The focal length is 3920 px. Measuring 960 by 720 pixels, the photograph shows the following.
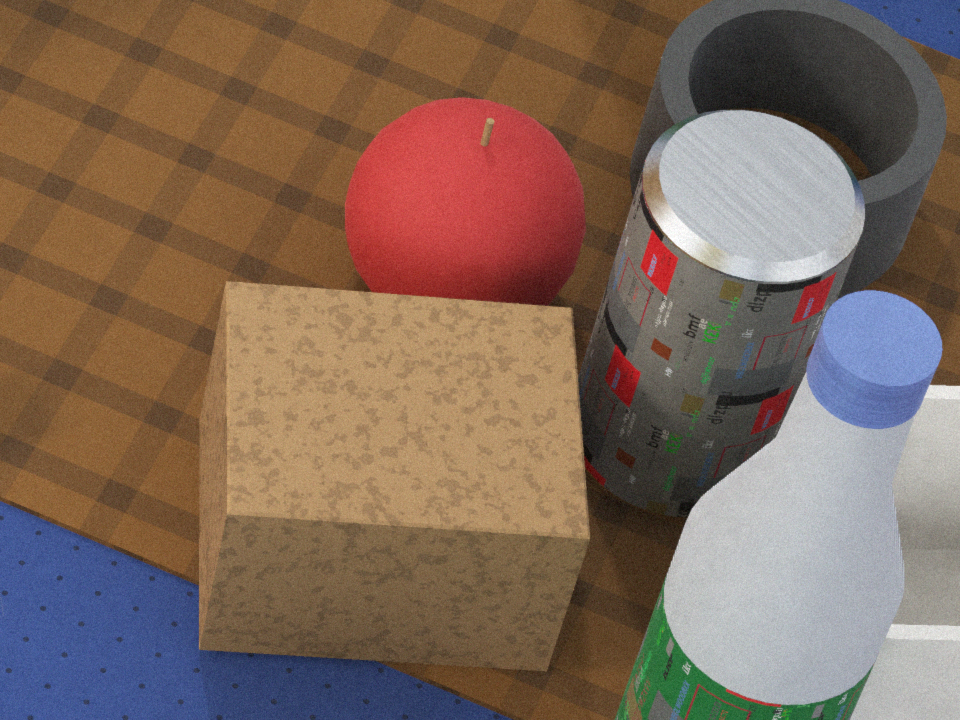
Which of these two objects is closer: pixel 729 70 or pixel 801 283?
pixel 801 283

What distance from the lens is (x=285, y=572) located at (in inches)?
43.98

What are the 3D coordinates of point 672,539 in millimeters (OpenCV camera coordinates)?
(59, 55, 1202)

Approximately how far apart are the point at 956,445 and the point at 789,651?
0.182 meters

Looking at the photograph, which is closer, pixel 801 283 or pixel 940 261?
pixel 801 283

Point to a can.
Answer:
(713, 304)

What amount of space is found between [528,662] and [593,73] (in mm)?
249

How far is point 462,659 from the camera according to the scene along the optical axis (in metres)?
1.155

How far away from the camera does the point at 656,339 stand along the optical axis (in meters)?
1.148

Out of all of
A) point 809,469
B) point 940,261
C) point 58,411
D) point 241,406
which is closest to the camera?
point 809,469

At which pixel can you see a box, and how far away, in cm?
(390, 478), 111.1 cm

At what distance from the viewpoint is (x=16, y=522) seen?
1.166 m

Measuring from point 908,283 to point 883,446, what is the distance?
1.059 ft

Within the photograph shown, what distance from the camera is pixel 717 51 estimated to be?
4.234 feet

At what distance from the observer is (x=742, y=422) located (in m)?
1.168

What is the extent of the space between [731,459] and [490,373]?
0.087 metres

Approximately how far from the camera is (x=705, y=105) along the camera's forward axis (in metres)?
1.313

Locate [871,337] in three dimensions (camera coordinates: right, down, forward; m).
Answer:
(0.095, -0.005, 0.957)

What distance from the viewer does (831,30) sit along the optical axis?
1.292 meters
